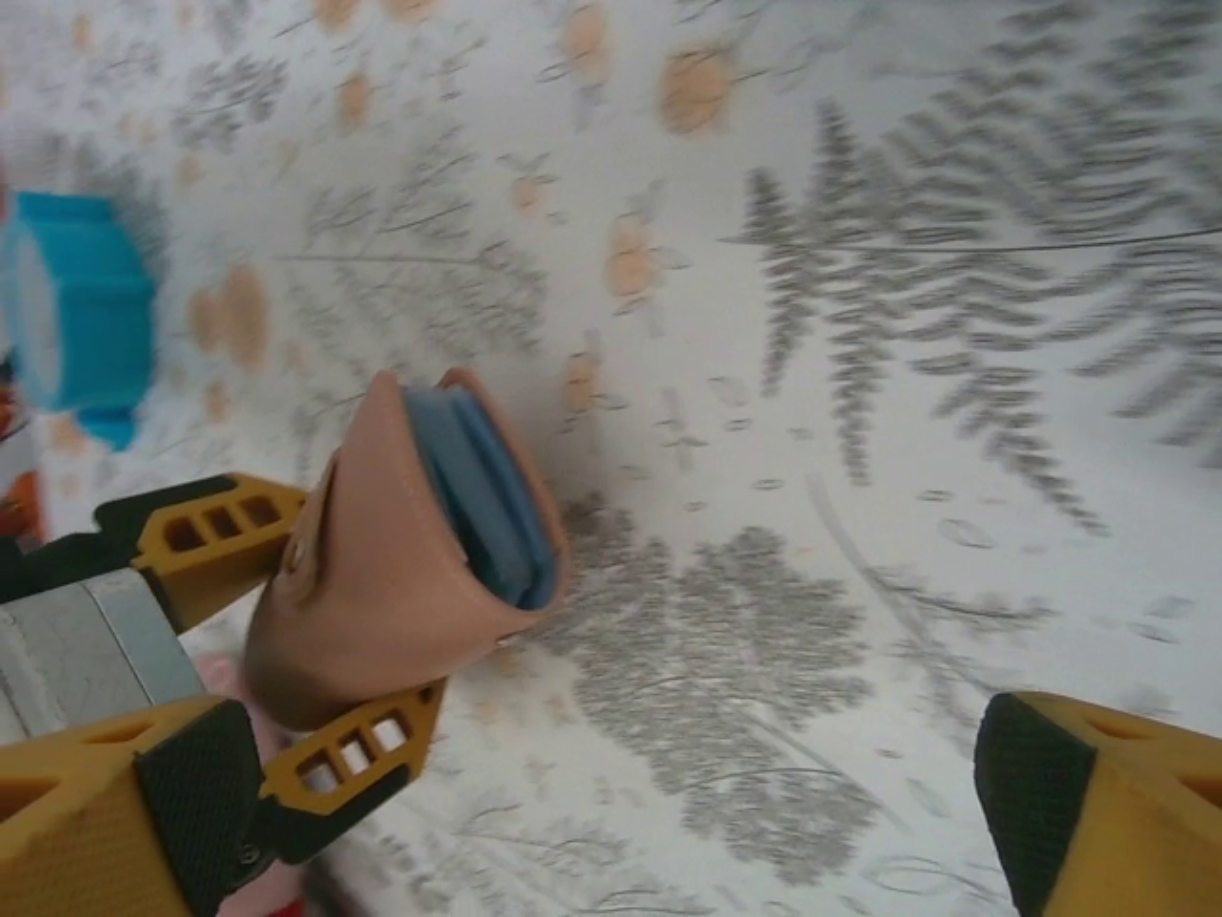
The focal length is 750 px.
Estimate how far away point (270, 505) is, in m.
0.231
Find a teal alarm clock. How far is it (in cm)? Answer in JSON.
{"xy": [79, 287], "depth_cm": 36.5}
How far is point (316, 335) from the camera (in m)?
0.291
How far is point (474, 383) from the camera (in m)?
0.193
